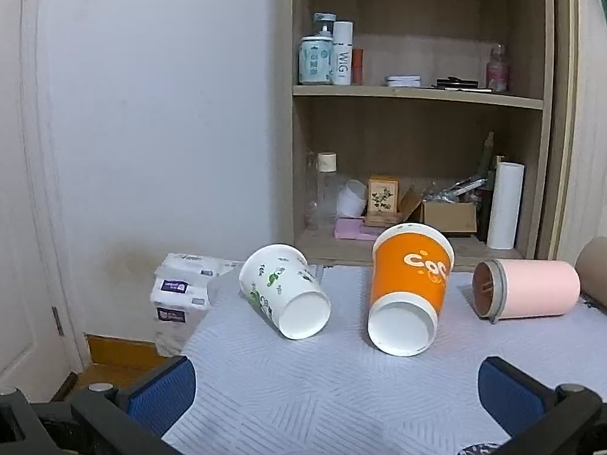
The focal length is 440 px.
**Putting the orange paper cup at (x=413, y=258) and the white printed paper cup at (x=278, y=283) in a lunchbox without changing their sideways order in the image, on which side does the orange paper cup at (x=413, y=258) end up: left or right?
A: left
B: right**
B: right

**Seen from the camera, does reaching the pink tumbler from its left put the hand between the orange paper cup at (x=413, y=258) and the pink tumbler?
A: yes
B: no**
A: yes

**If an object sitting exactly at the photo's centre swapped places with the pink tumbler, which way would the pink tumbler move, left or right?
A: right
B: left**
B: left

